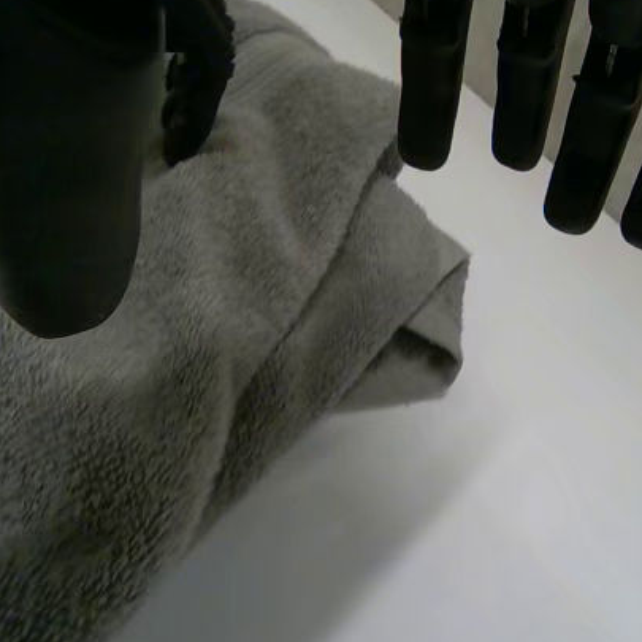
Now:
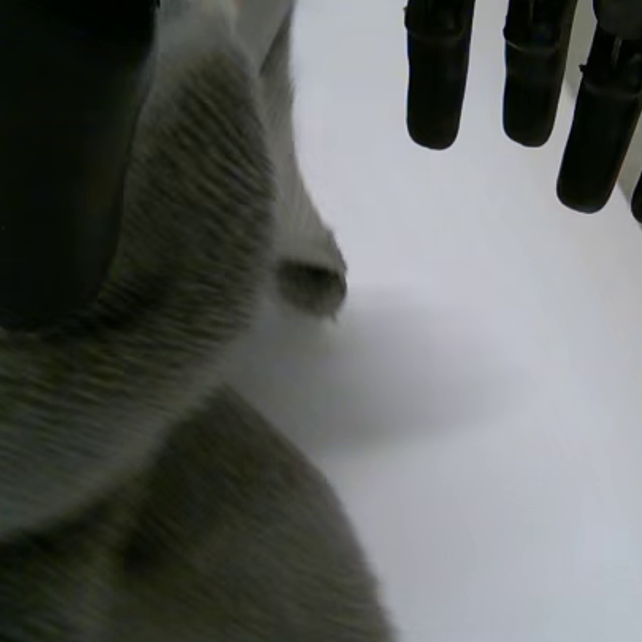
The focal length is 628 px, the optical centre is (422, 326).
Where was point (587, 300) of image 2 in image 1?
[492, 176]
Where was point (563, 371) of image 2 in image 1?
[499, 227]
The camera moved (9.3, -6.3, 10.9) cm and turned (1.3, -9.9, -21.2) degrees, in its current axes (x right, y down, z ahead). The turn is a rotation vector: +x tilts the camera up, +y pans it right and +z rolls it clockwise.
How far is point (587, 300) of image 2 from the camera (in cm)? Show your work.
In image 1: (492, 176)
Lens distortion: small
With the camera's turn undone = (492, 176) rotated by (-1.3, 9.9, 21.2) degrees = (652, 242)
Disparity in x = 652 - 587 = 65 px
Pixels from centre = 652 - 422 = 230 px
Depth = (focal length · move right - pixels from centre · move ahead) / disparity = (628 · 9.3 - 230 · 10.9) / 65 = (5840.4 - 2507) / 65 = 3333.4 / 65 = 51.3 cm
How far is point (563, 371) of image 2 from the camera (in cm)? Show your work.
In image 1: (499, 227)
Lens distortion: small
With the camera's turn undone = (499, 227) rotated by (-1.3, 9.9, 21.2) degrees = (640, 294)
Disparity in x = 640 - 563 = 77 px
Pixels from centre = 640 - 422 = 218 px
Depth = (focal length · move right - pixels from centre · move ahead) / disparity = (628 · 9.3 - 218 · 10.9) / 77 = (5840.4 - 2376.2) / 77 = 3464.2 / 77 = 45.0 cm
